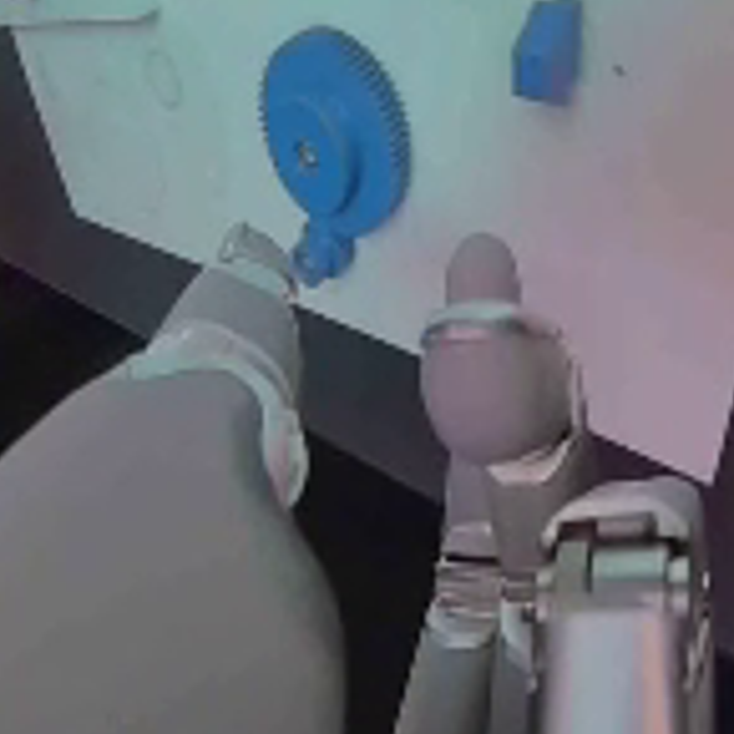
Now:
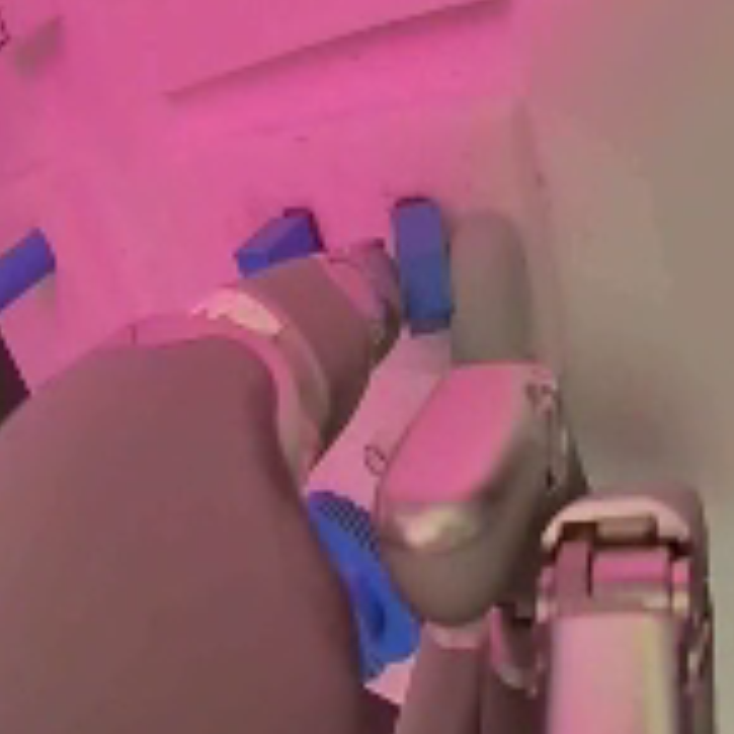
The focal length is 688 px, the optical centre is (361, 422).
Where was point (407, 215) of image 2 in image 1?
out of view
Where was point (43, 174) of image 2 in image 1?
out of view
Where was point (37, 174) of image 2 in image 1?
out of view
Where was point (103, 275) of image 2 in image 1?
out of view
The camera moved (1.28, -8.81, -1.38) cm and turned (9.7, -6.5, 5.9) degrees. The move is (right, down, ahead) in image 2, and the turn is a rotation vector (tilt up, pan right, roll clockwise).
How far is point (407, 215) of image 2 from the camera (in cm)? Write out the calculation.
Same point in image 1: out of view, so can't triangulate
Depth by eye ≈ 14.1 cm
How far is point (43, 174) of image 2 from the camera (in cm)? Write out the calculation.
Same point in image 1: out of view, so can't triangulate
Depth by eye ≈ 25.1 cm
